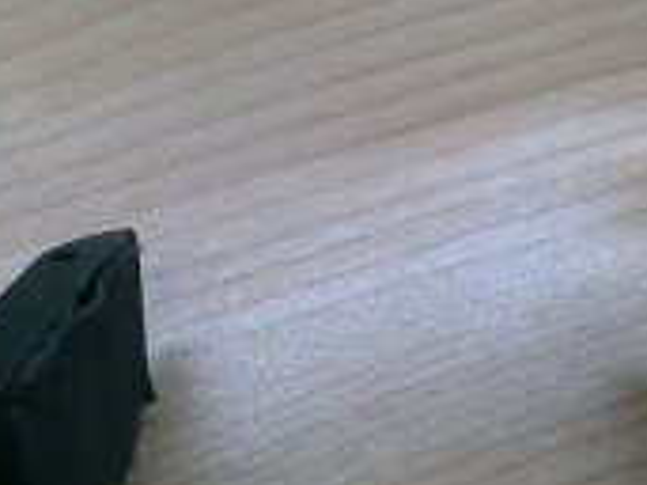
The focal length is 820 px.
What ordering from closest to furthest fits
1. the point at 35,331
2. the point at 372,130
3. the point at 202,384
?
1. the point at 35,331
2. the point at 202,384
3. the point at 372,130

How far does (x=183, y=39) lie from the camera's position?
0.135 metres

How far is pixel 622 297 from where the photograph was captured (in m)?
0.112

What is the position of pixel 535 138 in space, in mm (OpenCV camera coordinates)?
(32, -16, 125)

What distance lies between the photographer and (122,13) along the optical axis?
137mm

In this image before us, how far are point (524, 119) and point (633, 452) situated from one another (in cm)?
5.2

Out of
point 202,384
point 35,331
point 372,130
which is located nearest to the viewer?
point 35,331

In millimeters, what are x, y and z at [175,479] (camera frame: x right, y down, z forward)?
(-18, 29, 99)

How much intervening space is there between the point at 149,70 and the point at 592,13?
0.074m

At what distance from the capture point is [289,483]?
99 millimetres

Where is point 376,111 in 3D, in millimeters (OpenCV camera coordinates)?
(8, -20, 127)

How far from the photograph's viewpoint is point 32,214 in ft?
0.387

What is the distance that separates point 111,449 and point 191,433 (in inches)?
0.94

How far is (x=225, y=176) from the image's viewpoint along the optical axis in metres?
0.121

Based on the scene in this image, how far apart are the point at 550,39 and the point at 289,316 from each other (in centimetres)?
6.5

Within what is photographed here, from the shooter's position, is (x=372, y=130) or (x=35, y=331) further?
(x=372, y=130)

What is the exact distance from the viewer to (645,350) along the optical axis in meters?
0.108

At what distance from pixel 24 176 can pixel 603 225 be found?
3.34 inches

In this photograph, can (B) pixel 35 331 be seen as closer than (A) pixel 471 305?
Yes

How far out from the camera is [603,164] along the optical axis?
123 mm

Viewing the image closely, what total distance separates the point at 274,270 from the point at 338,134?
2.5 cm

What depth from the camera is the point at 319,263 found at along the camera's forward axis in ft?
0.374

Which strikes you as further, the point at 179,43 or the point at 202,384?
the point at 179,43
